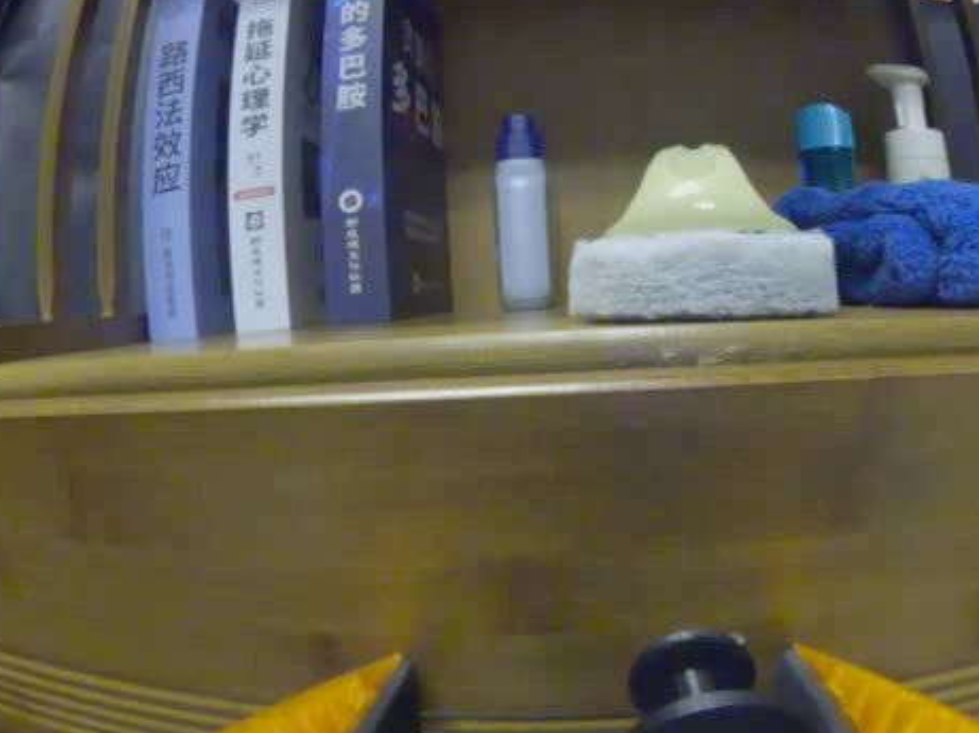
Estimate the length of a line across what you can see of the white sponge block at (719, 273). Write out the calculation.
True span ~ 6.9 cm
Endpoints: (569, 277), (833, 270)
Span in the image = sqrt((833 - 569)**2 + (277 - 270)**2) = 264 px
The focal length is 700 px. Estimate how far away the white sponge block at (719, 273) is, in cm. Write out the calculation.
Depth = focal length * true span / span in the image = 700 * 6.9 / 264 = 18.3 cm
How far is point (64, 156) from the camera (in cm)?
23.9
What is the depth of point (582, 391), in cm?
14.2
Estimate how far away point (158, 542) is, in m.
0.147
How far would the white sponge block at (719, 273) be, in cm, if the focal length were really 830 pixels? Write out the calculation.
Depth = focal length * true span / span in the image = 830 * 6.9 / 264 = 21.7 cm
